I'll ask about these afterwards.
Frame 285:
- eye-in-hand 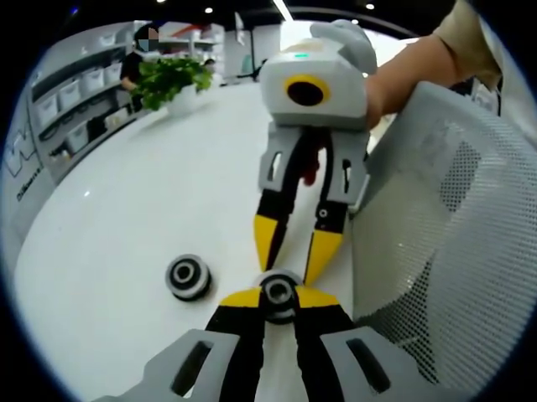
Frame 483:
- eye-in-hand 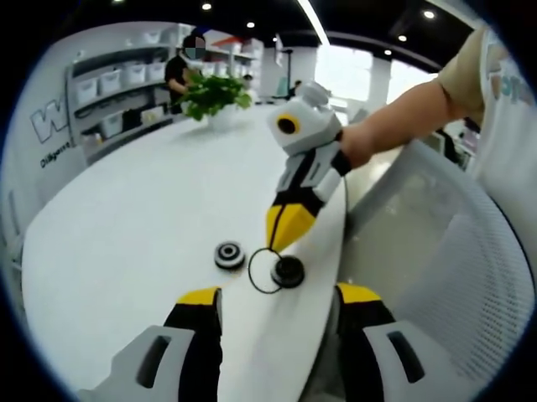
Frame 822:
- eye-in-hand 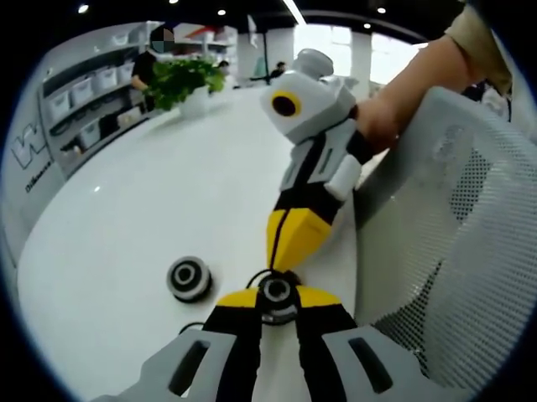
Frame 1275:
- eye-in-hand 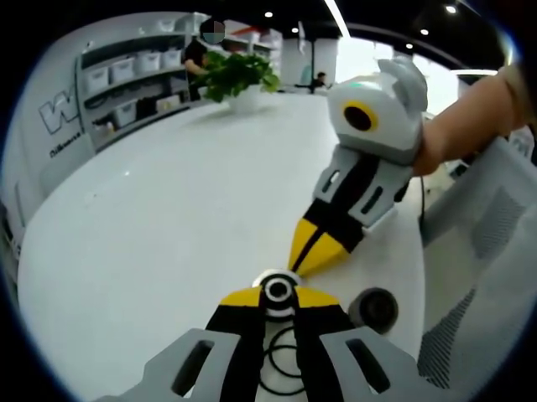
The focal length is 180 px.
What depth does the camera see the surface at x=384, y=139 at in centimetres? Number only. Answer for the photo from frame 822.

15.8

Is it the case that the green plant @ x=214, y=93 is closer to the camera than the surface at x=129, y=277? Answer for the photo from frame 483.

No

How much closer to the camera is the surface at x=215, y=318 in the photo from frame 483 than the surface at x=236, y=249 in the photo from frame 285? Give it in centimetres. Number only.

9.8

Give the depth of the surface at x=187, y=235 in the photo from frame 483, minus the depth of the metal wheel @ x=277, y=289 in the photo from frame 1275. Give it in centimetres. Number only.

14.4

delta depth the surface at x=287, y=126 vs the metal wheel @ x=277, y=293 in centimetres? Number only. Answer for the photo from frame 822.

3.3

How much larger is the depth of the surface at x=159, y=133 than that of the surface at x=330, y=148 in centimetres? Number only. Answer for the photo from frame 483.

68.6

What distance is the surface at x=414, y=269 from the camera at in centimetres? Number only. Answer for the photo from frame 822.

12.5

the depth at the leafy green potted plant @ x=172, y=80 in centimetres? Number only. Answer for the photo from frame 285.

47.2

